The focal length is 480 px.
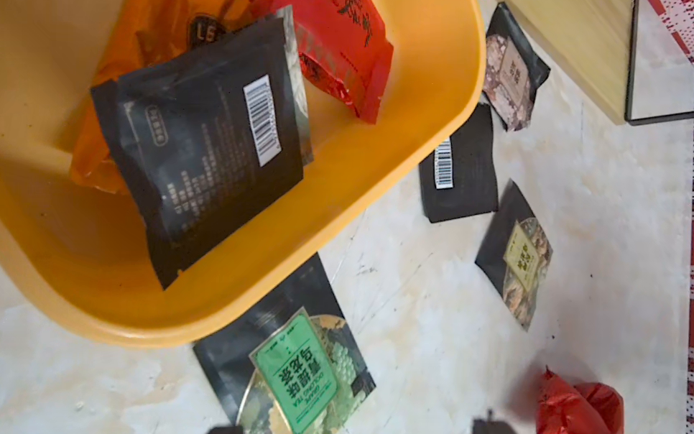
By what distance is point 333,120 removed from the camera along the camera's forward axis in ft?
0.910

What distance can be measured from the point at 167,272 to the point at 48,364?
0.178 feet

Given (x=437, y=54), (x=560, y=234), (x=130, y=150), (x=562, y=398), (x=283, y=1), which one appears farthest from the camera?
(x=560, y=234)

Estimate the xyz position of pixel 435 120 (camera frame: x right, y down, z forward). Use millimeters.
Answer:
(47, -49, 254)

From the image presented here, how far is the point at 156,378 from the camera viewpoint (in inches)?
8.65

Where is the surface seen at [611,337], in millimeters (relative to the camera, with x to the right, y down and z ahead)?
(278, 116, 515)

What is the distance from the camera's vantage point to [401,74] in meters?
0.300

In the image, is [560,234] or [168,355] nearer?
[168,355]

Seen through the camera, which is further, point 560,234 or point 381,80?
point 560,234

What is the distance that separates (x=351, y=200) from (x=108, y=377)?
121mm

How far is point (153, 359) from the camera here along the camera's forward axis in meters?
0.218

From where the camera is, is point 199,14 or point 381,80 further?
point 381,80

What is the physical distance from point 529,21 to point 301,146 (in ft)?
0.873

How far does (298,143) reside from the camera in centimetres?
24.1

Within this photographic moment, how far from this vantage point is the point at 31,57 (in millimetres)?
184

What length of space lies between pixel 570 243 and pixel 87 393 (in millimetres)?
411

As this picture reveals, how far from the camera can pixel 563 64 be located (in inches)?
17.71

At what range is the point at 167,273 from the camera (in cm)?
19.6

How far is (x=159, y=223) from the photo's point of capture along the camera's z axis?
0.612 ft

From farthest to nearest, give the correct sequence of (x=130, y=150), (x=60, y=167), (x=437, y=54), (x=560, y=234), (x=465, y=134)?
(x=560, y=234)
(x=465, y=134)
(x=437, y=54)
(x=60, y=167)
(x=130, y=150)

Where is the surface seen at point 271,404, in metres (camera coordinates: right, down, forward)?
(-0.038, 0.087, 0.250)

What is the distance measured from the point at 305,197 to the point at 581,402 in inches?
12.12
